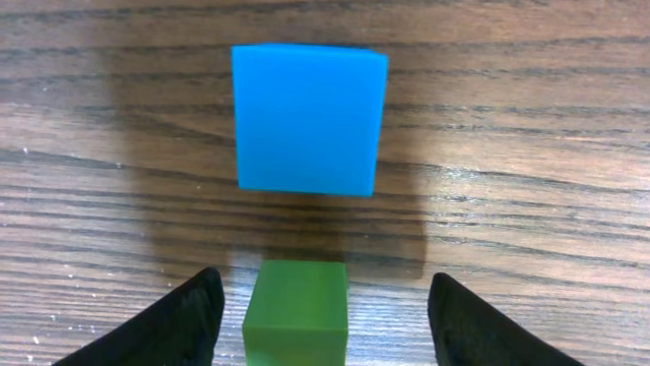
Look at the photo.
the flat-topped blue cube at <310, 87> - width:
1.0 inches
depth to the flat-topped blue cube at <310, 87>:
2.3 inches
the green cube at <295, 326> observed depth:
3.1 inches
